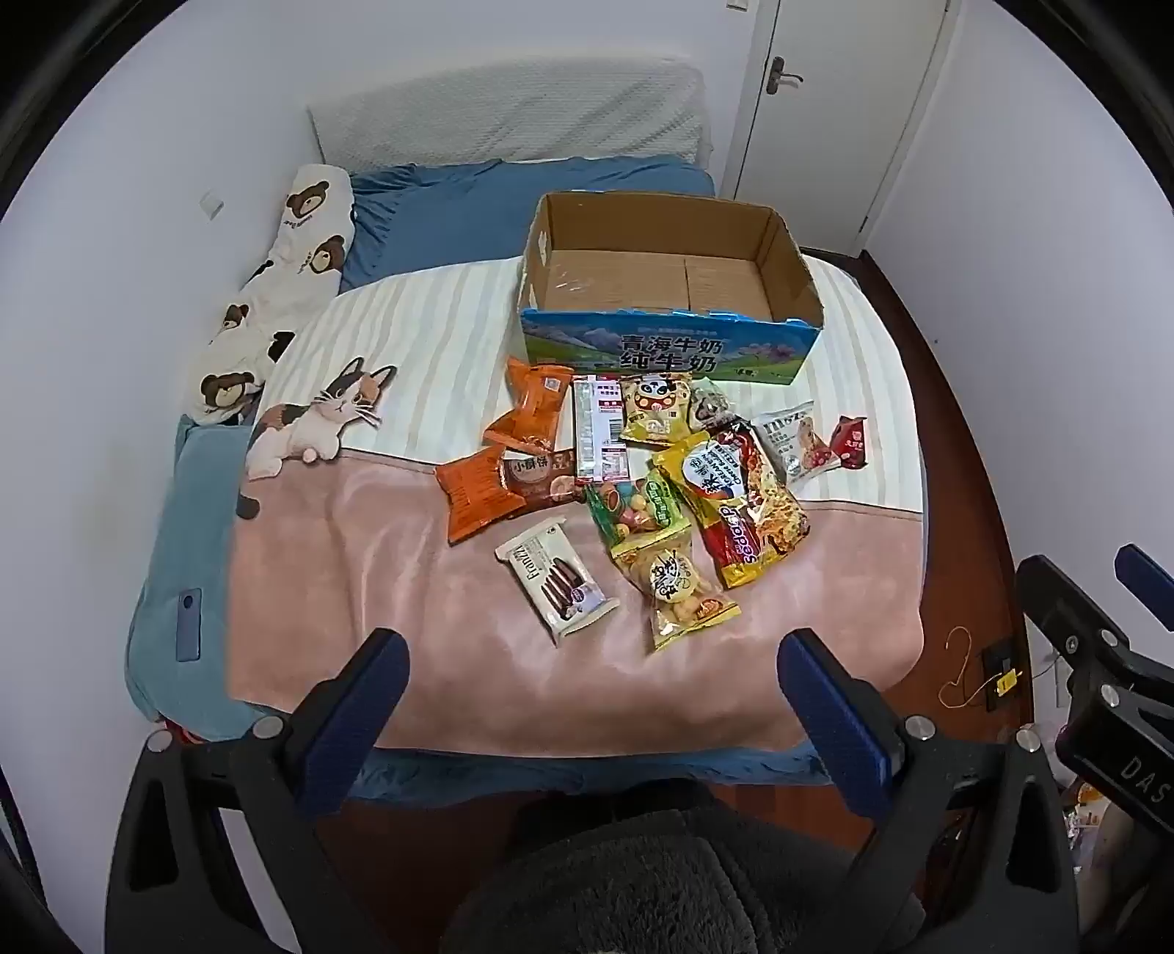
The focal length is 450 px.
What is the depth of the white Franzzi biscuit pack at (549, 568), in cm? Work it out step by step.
Physical size ≈ 11.7 cm
Endpoints: (524, 531), (588, 625)
Size in the image = √((588 − 524)² + (625 − 531)²) = 114 px
Distance from the camera = focal length × physical size ÷ size in the image = 450 × 11.7 ÷ 114 = 46.2 cm
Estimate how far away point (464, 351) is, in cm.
51.6
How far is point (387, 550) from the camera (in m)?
0.439
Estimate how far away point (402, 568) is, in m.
0.439
